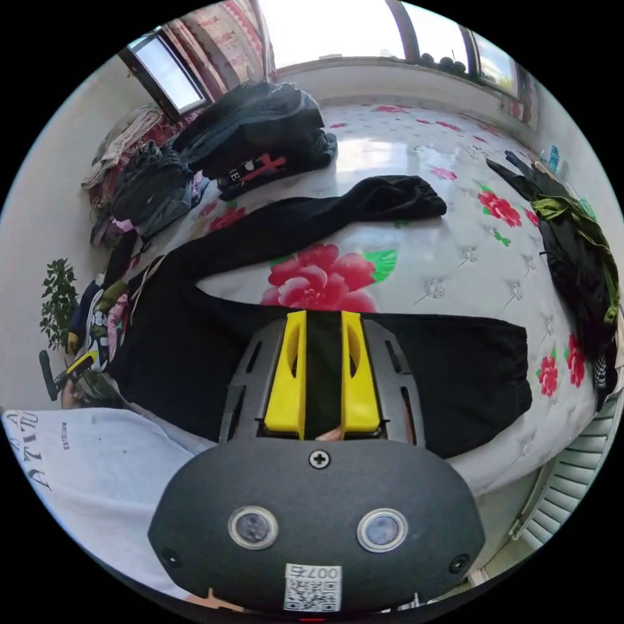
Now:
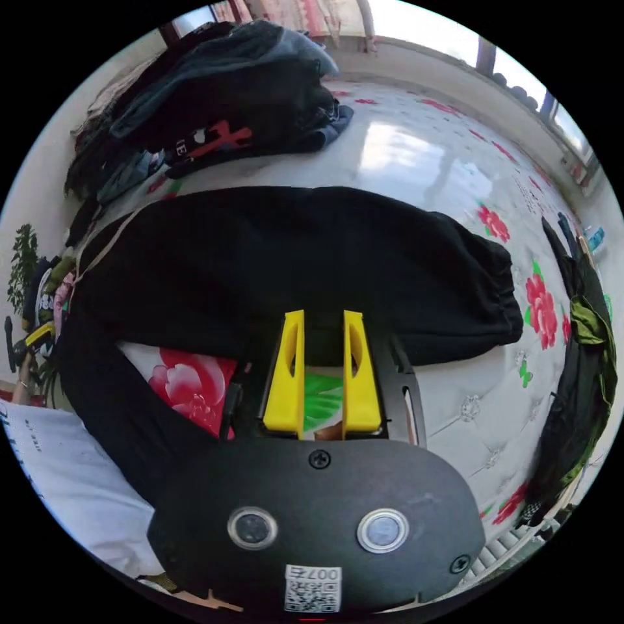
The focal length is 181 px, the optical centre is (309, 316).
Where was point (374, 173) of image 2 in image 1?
[365, 170]
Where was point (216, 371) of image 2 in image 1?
[319, 271]
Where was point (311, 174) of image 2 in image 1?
[330, 179]
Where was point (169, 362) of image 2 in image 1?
[279, 283]
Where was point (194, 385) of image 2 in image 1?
[304, 286]
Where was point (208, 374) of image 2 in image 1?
[314, 275]
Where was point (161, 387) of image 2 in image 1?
[273, 303]
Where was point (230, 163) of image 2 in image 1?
[271, 184]
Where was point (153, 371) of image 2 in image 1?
[263, 297]
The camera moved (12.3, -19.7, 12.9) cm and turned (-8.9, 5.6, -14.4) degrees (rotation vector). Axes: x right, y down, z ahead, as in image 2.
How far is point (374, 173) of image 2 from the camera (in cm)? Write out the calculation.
Same point in image 1: (365, 170)
Lens distortion: too large to triangulate
Estimated depth ≈ 24.4 cm
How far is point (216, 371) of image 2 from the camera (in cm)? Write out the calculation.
Same point in image 1: (319, 271)
Lens distortion: too large to triangulate
Estimated depth ≈ 19.3 cm
